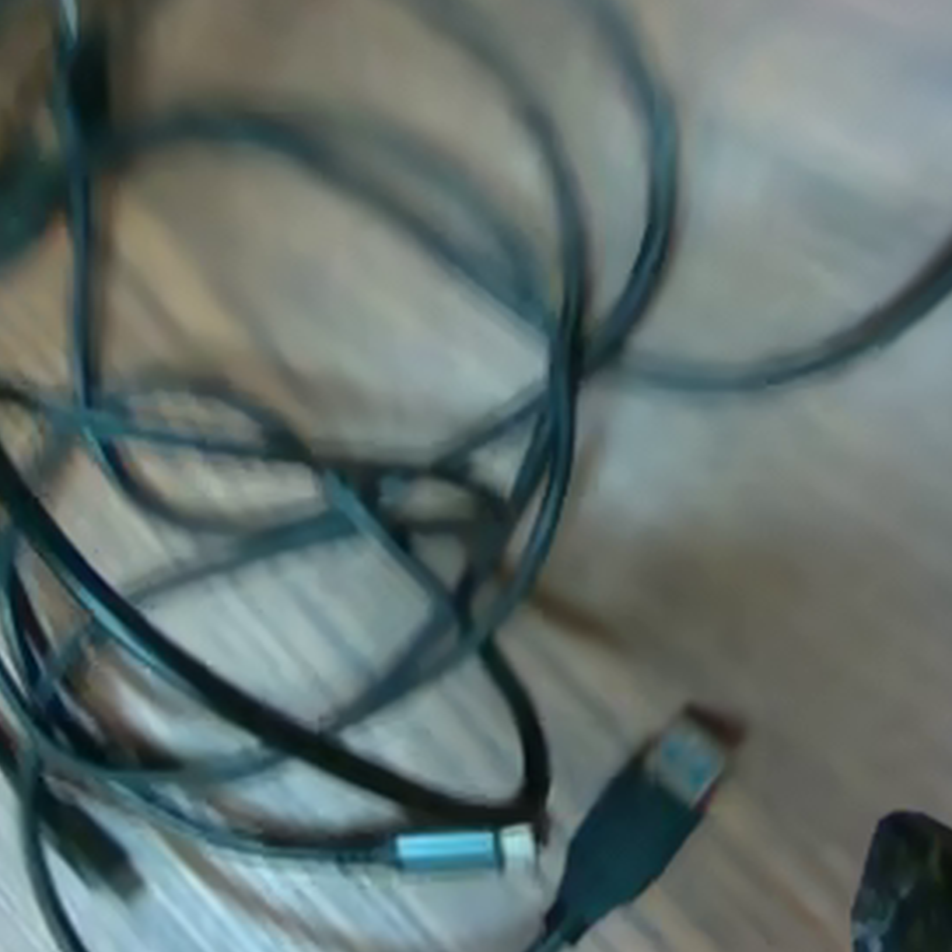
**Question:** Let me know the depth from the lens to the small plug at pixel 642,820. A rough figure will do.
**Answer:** 8 inches

